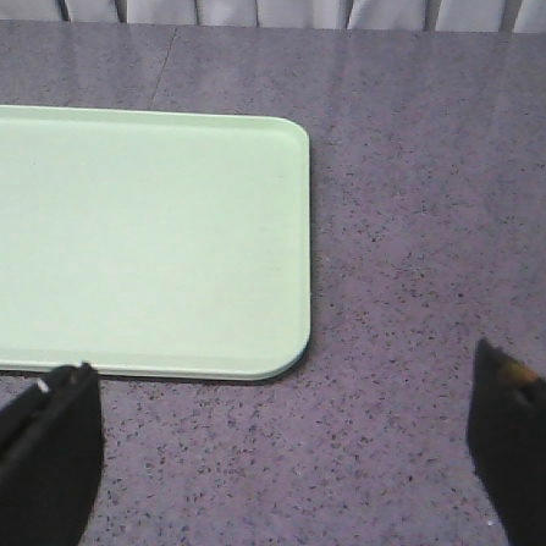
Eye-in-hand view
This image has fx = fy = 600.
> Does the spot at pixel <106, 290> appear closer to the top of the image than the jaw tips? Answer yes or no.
Yes.
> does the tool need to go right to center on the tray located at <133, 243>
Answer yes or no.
no
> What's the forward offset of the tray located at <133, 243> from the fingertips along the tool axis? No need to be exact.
The along-axis distance from the fingertips to the tray located at <133, 243> works out to 28 centimeters.
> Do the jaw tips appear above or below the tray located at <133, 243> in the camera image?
In the camera image, the jaw tips are below the tray located at <133, 243>.
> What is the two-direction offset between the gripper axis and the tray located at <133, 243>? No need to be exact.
In the end effector's frame, pointing the fingers straight at the tray located at <133, 243> calls for a shift of 10 centimeters to the left and 7 centimeters down.
